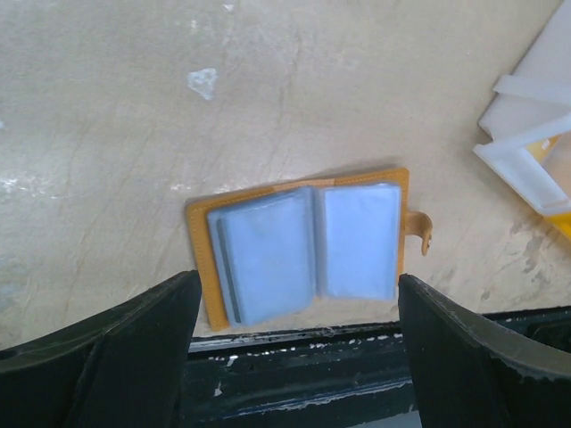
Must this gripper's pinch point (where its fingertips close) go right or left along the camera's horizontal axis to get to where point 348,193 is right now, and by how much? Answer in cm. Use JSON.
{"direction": "right", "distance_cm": 3.9}

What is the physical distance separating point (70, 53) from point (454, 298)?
37.1cm

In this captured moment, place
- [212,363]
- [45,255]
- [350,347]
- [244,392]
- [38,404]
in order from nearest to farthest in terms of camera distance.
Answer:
[38,404] < [45,255] < [212,363] < [244,392] < [350,347]

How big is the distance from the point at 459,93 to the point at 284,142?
142 millimetres

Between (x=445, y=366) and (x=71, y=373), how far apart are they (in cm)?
8.1

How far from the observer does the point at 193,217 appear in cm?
24.5

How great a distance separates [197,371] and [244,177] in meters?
0.15

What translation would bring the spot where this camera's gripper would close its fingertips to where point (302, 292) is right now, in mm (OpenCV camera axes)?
(9, 34, 140)

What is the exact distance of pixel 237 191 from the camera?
0.827ft

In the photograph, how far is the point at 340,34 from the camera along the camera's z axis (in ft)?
0.77

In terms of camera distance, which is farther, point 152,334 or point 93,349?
point 152,334

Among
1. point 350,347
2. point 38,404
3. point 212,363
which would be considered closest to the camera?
point 38,404

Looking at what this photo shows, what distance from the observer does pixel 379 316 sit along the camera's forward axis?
13.76 inches

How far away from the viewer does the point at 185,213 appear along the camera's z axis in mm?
247

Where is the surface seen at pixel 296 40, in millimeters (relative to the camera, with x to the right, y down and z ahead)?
(7, -102, 227)

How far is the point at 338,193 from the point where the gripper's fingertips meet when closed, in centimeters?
12.4

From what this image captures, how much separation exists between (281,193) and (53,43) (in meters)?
0.14

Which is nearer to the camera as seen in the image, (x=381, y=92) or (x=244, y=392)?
(x=381, y=92)

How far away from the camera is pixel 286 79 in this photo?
23.4 centimetres

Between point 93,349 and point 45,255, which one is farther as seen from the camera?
point 45,255

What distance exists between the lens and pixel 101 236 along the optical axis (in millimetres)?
236

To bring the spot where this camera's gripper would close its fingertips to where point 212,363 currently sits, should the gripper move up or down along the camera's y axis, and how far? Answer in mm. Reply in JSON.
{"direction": "down", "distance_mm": 89}

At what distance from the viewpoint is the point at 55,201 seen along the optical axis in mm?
220

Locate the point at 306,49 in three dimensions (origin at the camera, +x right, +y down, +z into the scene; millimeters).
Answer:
(13, -99, 231)

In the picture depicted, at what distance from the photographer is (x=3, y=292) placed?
23.0 centimetres

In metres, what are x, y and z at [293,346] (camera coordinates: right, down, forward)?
(0.007, 0.112, 0.324)

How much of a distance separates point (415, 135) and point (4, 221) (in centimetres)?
26.3
